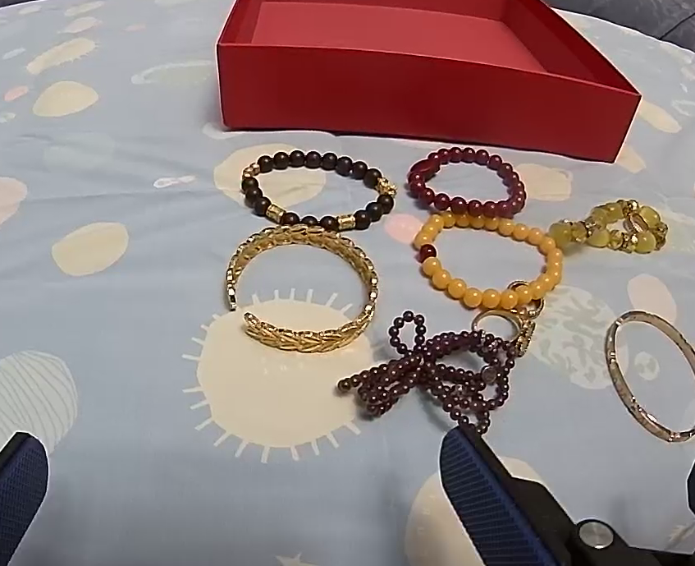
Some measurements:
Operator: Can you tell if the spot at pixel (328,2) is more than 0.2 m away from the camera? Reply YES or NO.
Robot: YES
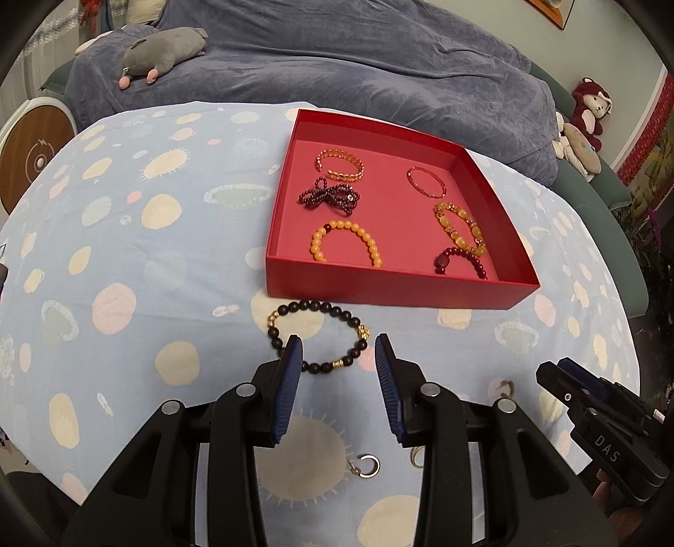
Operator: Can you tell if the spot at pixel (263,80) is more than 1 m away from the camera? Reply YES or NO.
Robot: NO
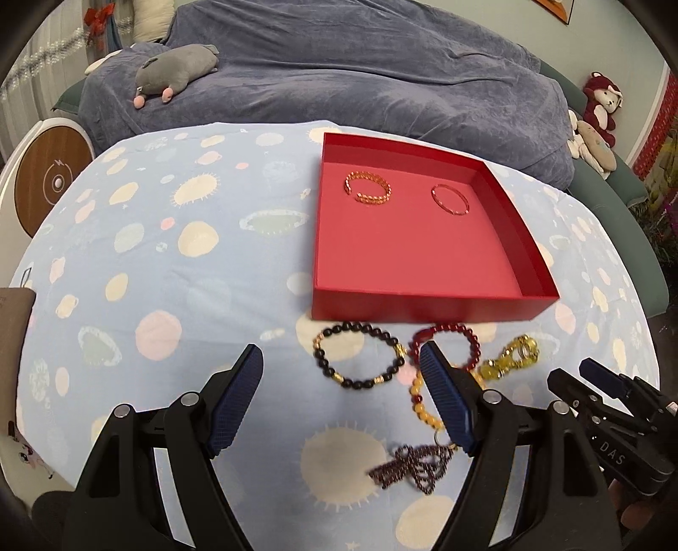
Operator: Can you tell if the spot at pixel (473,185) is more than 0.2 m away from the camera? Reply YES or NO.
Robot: YES
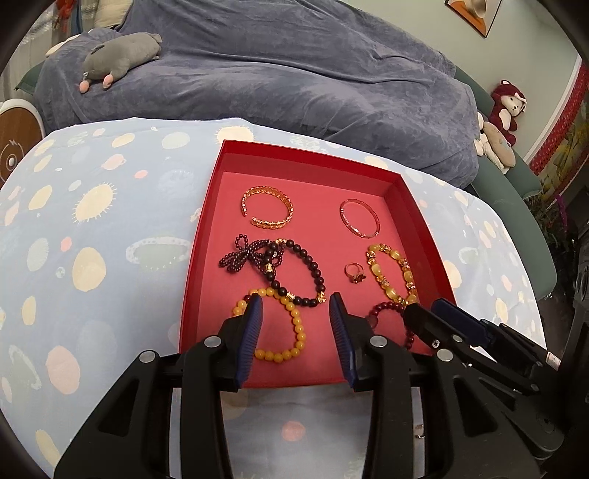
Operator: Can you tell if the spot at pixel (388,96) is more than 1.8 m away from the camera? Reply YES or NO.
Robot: NO
